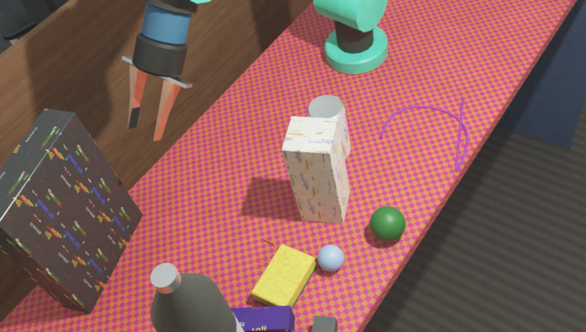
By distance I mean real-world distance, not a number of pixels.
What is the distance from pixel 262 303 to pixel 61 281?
0.313 metres

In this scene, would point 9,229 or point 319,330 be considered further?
point 319,330

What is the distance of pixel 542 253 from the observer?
194.3 cm

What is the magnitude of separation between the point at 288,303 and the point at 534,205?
1.414 m

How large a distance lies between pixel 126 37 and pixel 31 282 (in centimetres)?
60.5

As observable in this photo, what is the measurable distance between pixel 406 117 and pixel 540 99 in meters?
1.143

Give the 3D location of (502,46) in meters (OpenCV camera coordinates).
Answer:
(0.429, -0.245, 1.225)

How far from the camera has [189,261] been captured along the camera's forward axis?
1034mm

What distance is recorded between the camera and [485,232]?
2.025 meters

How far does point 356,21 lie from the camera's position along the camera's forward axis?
1130 mm

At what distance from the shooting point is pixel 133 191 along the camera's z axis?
115.5 centimetres

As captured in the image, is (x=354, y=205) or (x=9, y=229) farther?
(x=354, y=205)

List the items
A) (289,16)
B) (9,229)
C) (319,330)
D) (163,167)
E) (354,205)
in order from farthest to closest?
(289,16)
(163,167)
(354,205)
(319,330)
(9,229)

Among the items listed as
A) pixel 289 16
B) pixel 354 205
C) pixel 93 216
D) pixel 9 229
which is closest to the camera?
pixel 9 229

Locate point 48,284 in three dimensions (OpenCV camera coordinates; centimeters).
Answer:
(-38.4, 18.6, 93.8)

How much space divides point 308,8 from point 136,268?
734 mm

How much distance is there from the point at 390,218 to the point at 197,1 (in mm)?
442

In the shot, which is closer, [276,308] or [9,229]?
[9,229]

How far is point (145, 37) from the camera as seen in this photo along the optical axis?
0.849 metres

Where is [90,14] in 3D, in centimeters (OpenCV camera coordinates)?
(-41.9, -31.4, 123.3)

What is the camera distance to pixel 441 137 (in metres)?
1.106

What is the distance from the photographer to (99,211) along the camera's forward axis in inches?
38.94

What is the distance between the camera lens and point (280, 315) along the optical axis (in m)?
0.895
